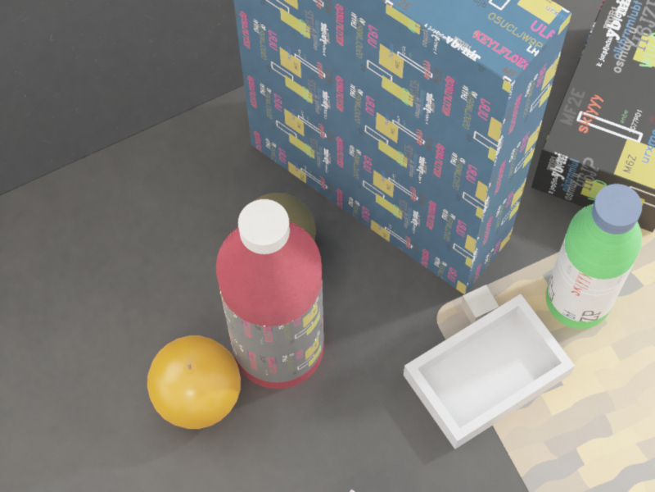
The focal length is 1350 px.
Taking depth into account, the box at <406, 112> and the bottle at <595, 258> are 6.5 in apart.
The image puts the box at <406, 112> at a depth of 33.3 in.
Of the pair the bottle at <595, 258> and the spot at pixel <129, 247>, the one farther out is the spot at pixel <129, 247>.
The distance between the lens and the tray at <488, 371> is 38.8 in.
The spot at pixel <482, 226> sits 35.9 in from the camera.
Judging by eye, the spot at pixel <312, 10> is 32.5 in from the camera.
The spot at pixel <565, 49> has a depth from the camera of 43.4 in.
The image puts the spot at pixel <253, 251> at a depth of 31.9 in.
